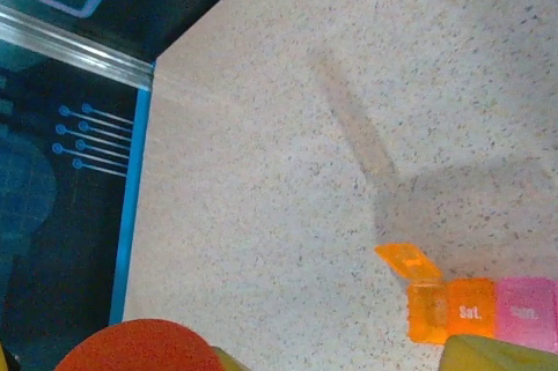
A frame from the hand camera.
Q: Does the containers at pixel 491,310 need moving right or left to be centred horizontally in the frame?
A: Left
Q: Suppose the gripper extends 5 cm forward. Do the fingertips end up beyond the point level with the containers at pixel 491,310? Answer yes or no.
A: No
